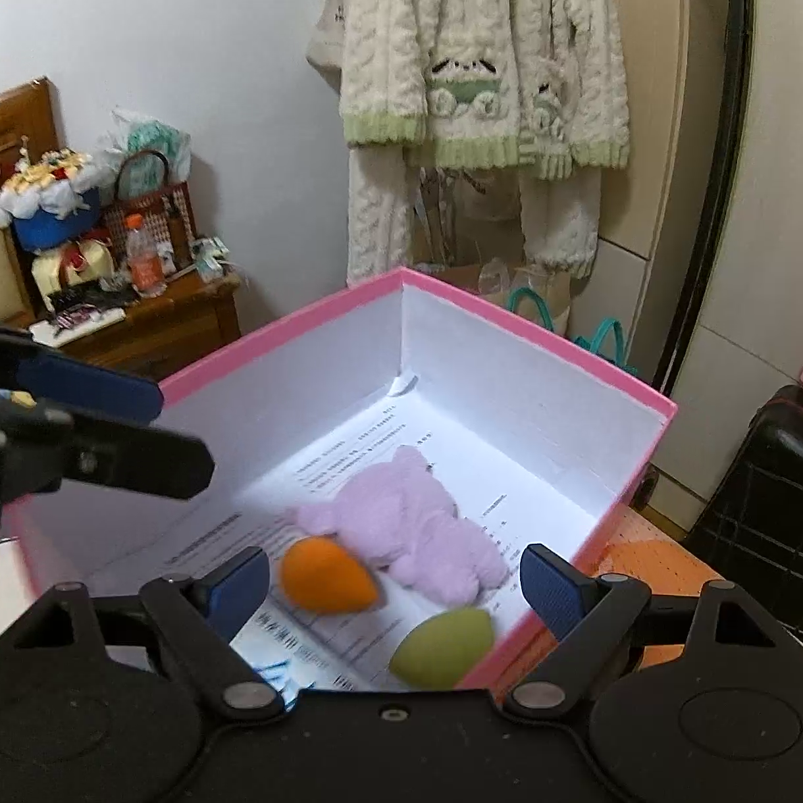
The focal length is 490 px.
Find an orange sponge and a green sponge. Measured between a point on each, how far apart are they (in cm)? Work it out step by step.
Orange sponge: at (325, 578), depth ≈ 24.4 cm
Green sponge: at (443, 647), depth ≈ 21.6 cm
Offset in the image plane ≈ 6.4 cm
Depth offset = 24.4 - 21.6 = 2.8 cm
Straight-line distance = sqrt(offset in the image plane^2 + depth offset^2) = sqrt(6.4^2 + 2.8^2) = 7.0 cm
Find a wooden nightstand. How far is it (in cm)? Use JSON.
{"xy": [151, 324], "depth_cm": 86.1}
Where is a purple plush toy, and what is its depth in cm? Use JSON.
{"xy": [407, 528], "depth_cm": 26.0}
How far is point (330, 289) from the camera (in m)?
1.47
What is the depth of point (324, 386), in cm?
32.6
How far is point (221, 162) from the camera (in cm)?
104.7
